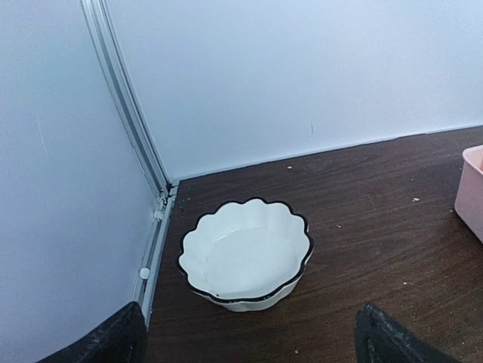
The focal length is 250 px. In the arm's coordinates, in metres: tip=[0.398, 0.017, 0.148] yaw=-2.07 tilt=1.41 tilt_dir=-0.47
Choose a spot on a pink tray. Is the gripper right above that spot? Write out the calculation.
Pink tray: pixel (469, 204)
Where the gripper would land: below the image
Error right in the image ~ 0.256 m
Error up in the image ~ 0.137 m
Image right, in the arm's axes = (cos(yaw), sin(yaw)) = (cos(-2.07), sin(-2.07)) = (-0.479, -0.878)
Image up, in the arm's axes = (-sin(yaw), cos(yaw)) = (0.878, -0.479)
Move = error right * image right + error up * image up = 0.256 * (-0.479, -0.878) + 0.137 * (0.878, -0.479) = (-0.002, -0.290) m
Target = tip + move = (0.398, 0.017) + (-0.002, -0.290) = (0.396, -0.273) m
Length of the move = sqrt((-0.002)**2 + (-0.290)**2) = 0.290 m
Lined up (within 0.02 m)? 0.290 >= 0.02, so no
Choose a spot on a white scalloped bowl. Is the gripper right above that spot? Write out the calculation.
White scalloped bowl: pixel (245, 255)
Where the gripper would land: below the image
Error right in the image ~ -0.029 m
Error up in the image ~ 0.146 m
Image right, in the arm's axes = (cos(yaw), sin(yaw)) = (cos(-2.07), sin(-2.07)) = (-0.479, -0.878)
Image up, in the arm's axes = (-sin(yaw), cos(yaw)) = (0.878, -0.479)
Move = error right * image right + error up * image up = -0.029 * (-0.479, -0.878) + 0.146 * (0.878, -0.479) = (0.142, -0.044) m
Target = tip + move = (0.398, 0.017) + (0.142, -0.044) = (0.540, -0.027) m
Length of the move = sqrt(0.142**2 + (-0.044)**2) = 0.149 m
Lined up (within 0.02 m)? 0.149 >= 0.02, so no
